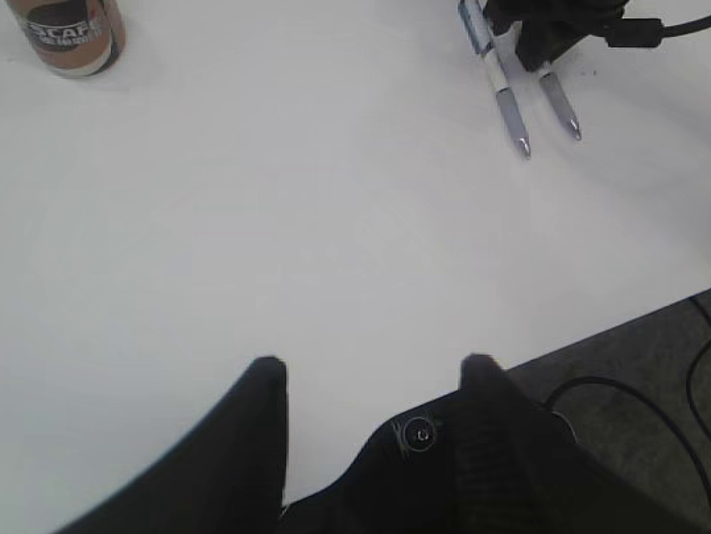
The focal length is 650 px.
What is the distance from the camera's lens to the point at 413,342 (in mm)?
430

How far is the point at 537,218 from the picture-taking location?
1.515ft

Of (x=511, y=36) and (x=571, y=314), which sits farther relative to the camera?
(x=511, y=36)

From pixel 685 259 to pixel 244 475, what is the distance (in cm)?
46.7

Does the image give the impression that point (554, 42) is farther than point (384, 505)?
No

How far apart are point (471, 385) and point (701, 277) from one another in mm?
438

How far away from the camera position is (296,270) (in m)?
0.424

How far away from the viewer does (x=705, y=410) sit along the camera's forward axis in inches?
53.52

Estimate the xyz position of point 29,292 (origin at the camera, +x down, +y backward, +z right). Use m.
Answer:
(0.015, -0.392, -0.194)

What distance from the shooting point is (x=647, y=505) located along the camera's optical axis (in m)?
0.074

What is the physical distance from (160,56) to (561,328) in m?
0.330

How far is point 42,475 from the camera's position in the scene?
377 millimetres

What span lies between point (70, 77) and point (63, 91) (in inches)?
0.41

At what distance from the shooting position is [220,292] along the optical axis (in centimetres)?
41.3

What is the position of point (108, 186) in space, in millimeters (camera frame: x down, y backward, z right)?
(-51, -412, -156)

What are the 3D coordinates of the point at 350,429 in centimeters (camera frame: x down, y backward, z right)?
(10.1, -41.2, -0.3)

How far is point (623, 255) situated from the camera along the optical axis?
46.9cm

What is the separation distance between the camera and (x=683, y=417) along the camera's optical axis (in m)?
1.348

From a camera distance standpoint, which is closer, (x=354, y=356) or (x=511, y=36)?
(x=354, y=356)

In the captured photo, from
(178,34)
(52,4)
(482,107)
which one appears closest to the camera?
(52,4)

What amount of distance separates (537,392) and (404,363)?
0.945m

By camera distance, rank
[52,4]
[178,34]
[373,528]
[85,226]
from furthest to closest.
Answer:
[373,528] → [178,34] → [85,226] → [52,4]

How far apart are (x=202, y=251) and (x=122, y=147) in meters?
0.085
